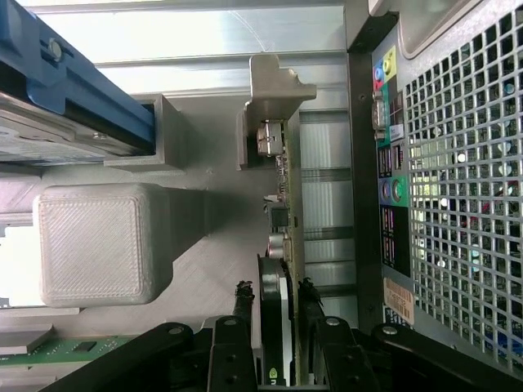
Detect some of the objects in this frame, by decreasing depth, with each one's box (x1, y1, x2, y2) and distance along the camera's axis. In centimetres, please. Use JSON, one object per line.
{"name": "green circuit board", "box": [0, 336, 133, 368], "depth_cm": 19.6}
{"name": "metal computer case", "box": [373, 1, 523, 376], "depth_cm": 12.2}
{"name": "blue hard drive caddy", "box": [0, 0, 155, 154], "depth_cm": 8.2}

